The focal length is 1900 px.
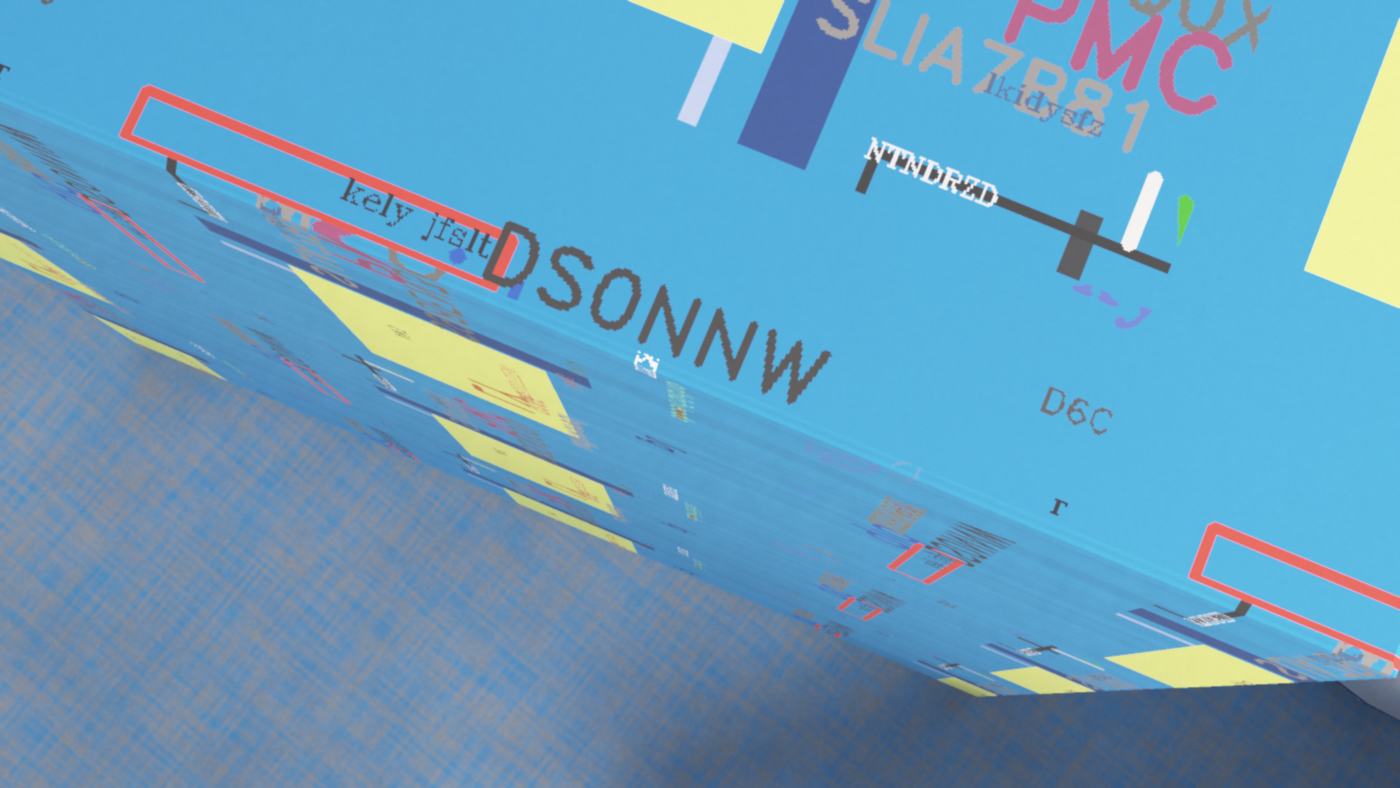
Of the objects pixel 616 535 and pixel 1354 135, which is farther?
pixel 616 535

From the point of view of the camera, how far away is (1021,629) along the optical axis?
0.20 m

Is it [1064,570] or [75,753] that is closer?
[1064,570]

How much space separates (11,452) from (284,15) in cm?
23.4

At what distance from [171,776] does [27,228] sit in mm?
145

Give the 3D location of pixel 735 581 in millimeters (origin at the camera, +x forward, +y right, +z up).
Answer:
(308, 6, -30)

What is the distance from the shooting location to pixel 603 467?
0.21 meters

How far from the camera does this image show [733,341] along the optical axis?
0.13 meters

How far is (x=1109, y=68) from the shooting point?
0.14 meters

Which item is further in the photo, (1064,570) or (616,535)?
(616,535)

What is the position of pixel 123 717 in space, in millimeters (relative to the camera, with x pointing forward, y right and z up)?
(340, -103, -58)

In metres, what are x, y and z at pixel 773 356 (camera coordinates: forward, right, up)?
(0.133, 0.005, 0.003)

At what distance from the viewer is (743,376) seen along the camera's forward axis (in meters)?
0.13

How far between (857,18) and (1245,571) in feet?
0.16

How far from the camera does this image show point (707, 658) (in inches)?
13.40

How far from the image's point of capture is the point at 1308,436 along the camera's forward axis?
0.433 ft

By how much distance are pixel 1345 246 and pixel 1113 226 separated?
0.02 metres

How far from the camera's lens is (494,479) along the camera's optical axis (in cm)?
30.9

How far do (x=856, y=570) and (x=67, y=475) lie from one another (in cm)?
19.0

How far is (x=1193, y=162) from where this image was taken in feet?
0.44

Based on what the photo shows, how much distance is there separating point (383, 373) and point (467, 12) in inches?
3.30
